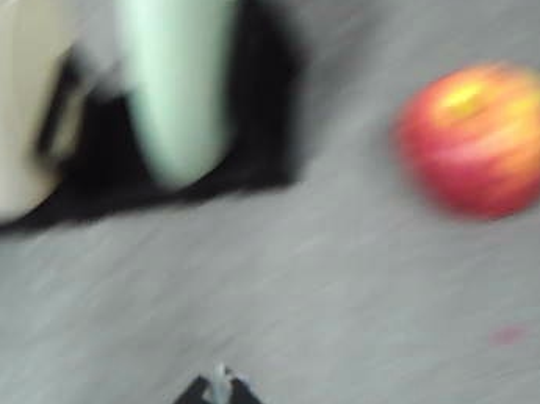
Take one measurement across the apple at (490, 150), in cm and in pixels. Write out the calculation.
Actual span ≈ 7.9 cm
Edges: (452, 72), (521, 211)
Span in the image = sqrt((521 - 452)^2 + (211 - 72)^2) = 155 px
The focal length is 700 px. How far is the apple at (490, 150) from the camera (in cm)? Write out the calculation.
Distance = focal length * actual span / span in the image = 700 * 7.9 / 155 = 35.7 cm
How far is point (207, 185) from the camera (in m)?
0.47
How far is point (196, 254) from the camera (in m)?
0.47
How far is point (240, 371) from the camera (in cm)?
40.3
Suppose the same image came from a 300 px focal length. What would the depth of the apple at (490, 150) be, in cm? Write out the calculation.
Distance = focal length * actual span / span in the image = 300 * 7.9 / 155 = 15.3 cm
